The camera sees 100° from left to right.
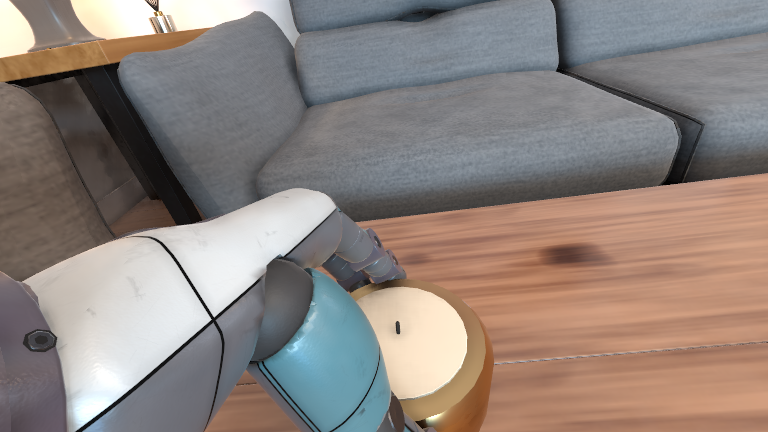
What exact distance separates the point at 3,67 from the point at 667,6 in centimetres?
175.9

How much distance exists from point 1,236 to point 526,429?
723 mm

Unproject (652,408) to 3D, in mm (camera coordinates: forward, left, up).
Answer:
(237, -197, -141)

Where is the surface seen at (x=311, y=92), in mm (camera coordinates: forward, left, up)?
(1114, 251, 427)

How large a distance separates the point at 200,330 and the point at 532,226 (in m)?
0.436

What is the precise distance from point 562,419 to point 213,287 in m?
0.273

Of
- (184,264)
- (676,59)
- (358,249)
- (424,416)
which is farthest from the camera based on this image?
(676,59)

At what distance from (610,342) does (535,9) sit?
3.718 feet

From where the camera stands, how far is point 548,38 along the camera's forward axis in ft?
3.435

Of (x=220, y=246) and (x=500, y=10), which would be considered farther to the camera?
(x=500, y=10)

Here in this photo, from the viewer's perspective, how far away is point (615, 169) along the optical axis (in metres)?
0.653

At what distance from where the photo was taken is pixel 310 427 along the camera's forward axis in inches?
3.82

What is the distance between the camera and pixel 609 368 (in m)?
0.265

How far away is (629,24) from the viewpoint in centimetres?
101.5

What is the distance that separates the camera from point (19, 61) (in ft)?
2.267

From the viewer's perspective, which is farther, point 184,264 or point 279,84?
point 279,84

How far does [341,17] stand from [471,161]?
2.609ft

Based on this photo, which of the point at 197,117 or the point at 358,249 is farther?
the point at 197,117

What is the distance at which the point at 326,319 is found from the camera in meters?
0.094

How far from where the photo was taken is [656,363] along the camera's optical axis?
26.3 centimetres

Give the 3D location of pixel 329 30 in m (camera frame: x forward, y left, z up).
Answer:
(1.132, 0.191, 0.651)

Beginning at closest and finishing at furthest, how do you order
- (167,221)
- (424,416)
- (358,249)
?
1. (424,416)
2. (358,249)
3. (167,221)

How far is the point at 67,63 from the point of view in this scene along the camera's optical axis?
2.273 ft
